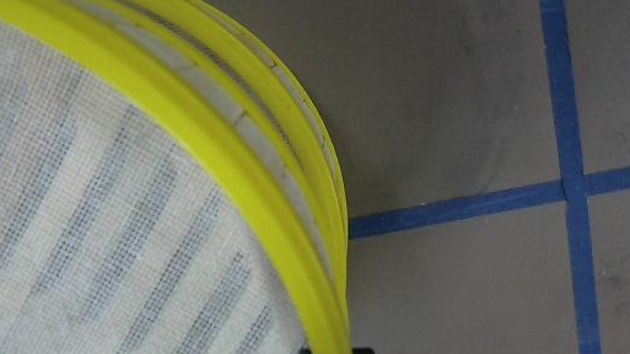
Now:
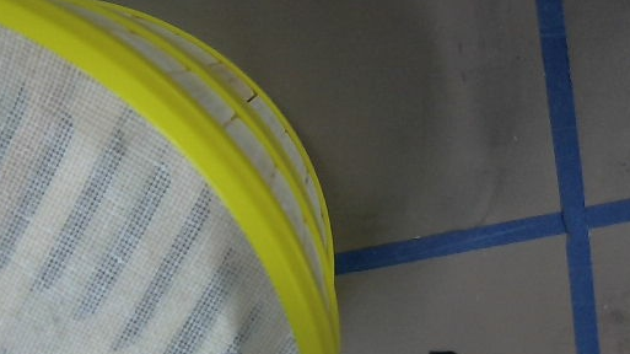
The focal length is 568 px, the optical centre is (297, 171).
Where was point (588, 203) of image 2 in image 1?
[587, 171]
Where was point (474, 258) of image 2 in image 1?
[478, 224]
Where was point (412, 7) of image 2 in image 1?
out of view
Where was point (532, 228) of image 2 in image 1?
[533, 195]
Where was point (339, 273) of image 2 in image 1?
[349, 238]
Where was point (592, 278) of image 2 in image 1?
[591, 243]
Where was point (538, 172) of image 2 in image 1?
[539, 141]
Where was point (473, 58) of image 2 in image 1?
[477, 31]
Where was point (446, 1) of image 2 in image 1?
out of view
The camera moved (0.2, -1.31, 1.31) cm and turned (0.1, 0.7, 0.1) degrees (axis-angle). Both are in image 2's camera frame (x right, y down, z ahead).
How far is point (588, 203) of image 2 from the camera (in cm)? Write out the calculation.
In image 1: (587, 171)
Lens distortion: small
Corrected for the turn = (587, 171) rotated by (-0.1, -0.7, -0.1) degrees = (578, 171)
Parallax in y = 171 - 203 = -32 px
Pixels from centre = 171 - 171 = 0 px
Depth = (focal length * move down - pixels from centre * move ahead) / parallax = (568 * (-1.31) - 0 * 1.31) / (-32) = (-744.08 - 0) / (-32) = -744.08 / (-32) = 23.3 cm
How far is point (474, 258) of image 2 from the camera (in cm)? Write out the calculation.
In image 1: (478, 224)
Lens distortion: small
Corrected for the turn = (478, 224) rotated by (-0.1, -0.7, -0.1) degrees = (471, 224)
Parallax in y = 224 - 258 = -34 px
Pixels from centre = 224 - 171 = 53 px
Depth = (focal length * move down - pixels from centre * move ahead) / parallax = (568 * (-1.31) - 53 * 1.31) / (-34) = (-744.08 - 69.43) / (-34) = -813.51 / (-34) = 23.9 cm
